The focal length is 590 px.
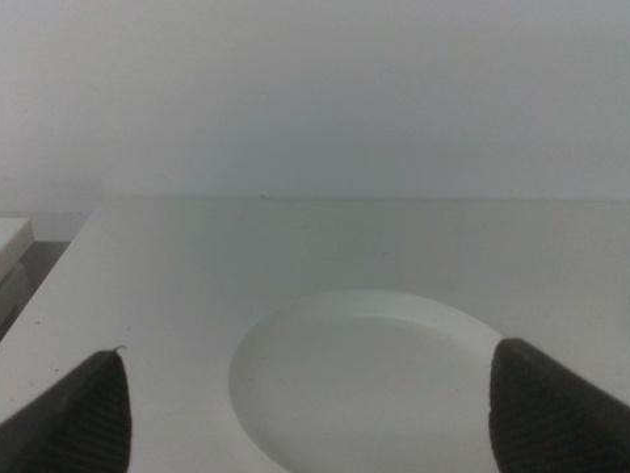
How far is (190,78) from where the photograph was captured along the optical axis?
58.7cm

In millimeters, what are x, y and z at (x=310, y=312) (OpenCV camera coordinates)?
(-3, 55, 429)

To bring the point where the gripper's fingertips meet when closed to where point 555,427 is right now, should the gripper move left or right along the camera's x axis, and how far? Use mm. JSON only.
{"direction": "right", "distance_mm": 37}

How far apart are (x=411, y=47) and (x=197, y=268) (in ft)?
0.966

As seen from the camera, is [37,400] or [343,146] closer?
[37,400]

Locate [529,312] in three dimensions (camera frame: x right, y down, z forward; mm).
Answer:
(163, 57, 458)

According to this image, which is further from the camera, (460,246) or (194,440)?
(460,246)

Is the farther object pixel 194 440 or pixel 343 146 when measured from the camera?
pixel 343 146

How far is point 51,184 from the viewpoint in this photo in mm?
638

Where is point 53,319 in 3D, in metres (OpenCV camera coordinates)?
(-0.193, 0.061, 0.433)

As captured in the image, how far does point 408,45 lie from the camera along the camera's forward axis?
577 millimetres

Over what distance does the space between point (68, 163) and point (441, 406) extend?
1.530 feet

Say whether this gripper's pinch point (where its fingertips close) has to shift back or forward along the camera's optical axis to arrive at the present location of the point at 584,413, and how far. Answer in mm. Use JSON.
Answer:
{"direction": "back", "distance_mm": 32}

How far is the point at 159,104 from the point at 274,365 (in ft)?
1.082

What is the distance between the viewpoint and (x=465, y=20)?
568 mm

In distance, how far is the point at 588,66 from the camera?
591mm

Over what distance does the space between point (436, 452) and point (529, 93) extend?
1.328 feet

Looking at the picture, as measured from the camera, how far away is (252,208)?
623mm

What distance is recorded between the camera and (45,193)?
0.643 m

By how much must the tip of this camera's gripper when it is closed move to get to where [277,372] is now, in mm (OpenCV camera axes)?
(-24, 59, 267)

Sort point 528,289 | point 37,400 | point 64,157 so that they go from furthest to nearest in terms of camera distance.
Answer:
1. point 64,157
2. point 528,289
3. point 37,400

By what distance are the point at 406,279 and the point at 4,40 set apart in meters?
0.442

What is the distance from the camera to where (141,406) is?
35.5 centimetres

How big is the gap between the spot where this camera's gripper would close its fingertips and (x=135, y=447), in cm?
24.6

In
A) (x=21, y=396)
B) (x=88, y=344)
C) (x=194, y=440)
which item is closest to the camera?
(x=194, y=440)

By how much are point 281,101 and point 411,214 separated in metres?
0.176

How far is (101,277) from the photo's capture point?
0.488 metres
